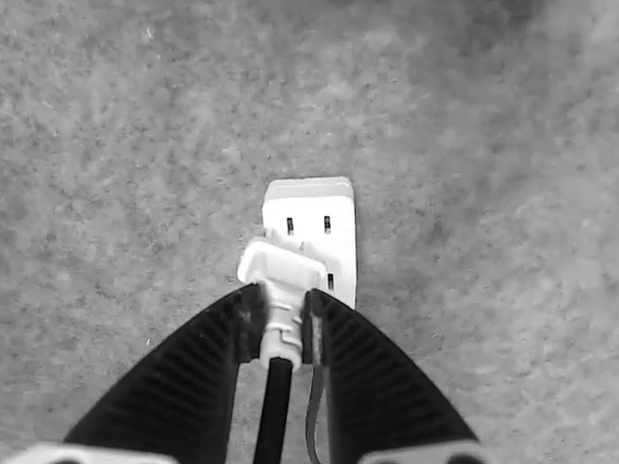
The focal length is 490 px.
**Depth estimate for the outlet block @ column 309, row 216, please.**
I'd say 15.4 centimetres.

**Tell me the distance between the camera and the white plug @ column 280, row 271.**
Depth: 14.7 centimetres.

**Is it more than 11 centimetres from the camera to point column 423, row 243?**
yes

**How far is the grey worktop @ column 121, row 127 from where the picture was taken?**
It's about 16.4 centimetres away.

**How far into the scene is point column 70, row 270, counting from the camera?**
Around 19.1 centimetres.

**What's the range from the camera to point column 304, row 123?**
It's roughly 16.2 centimetres from the lens.

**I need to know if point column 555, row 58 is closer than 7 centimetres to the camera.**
no

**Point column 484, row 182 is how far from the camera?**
Maybe 17.0 centimetres.

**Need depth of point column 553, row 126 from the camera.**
The camera is 16.0 centimetres from point column 553, row 126.

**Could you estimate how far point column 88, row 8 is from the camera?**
About 14.7 centimetres.

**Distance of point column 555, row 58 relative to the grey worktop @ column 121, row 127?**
14.0 centimetres or so.

